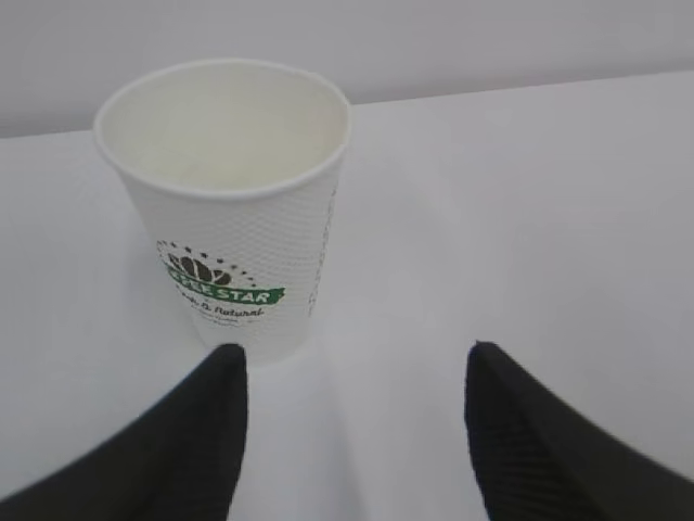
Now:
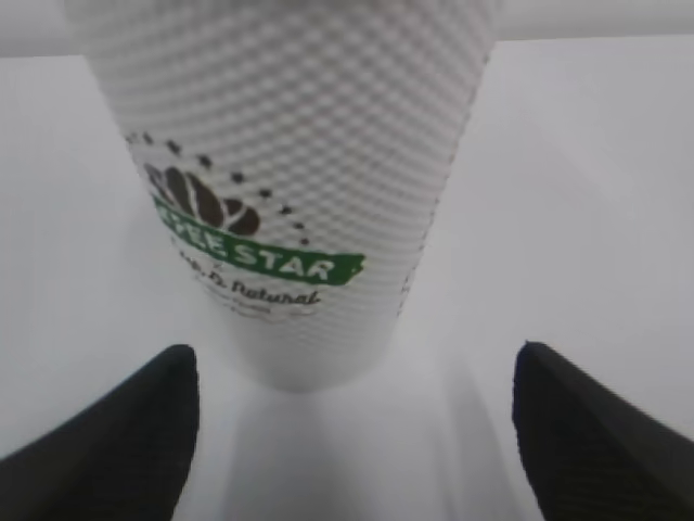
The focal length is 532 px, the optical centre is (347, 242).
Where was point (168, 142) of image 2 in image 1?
[185, 247]
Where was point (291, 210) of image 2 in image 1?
[246, 272]
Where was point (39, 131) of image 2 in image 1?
[39, 204]
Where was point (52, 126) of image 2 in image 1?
[48, 198]
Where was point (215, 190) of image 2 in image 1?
[208, 266]
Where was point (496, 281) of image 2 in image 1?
[373, 287]
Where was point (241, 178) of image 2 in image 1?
[222, 261]
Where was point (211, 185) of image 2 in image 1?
[206, 264]
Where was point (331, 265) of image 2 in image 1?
[267, 294]
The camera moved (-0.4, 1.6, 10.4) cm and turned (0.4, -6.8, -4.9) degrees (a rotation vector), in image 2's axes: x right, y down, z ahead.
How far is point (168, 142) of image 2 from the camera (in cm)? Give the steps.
In image 1: (185, 247)
Lens distortion: small
Corrected for the turn = (185, 247) rotated by (-0.4, 6.8, 4.9) degrees = (252, 240)
Parallax in y = 240 - 142 = 98 px
Pixels from centre = 240 - 242 = -2 px
Depth = (focal length * move down - pixels from centre * move ahead) / parallax = (532 * 1.6 - (-2) * 10.4) / 98 = (851.2 - (-20.8)) / 98 = 872 / 98 = 8.9 cm
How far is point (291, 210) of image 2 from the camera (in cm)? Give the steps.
In image 1: (246, 272)
Lens distortion: small
Corrected for the turn = (246, 272) rotated by (-0.4, 6.8, 4.9) degrees = (308, 269)
Parallax in y = 269 - 210 = 59 px
Pixels from centre = 269 - 242 = 27 px
Depth = (focal length * move down - pixels from centre * move ahead) / parallax = (532 * 1.6 - 27 * 10.4) / 59 = (851.2 - 280.8) / 59 = 570.4 / 59 = 9.7 cm
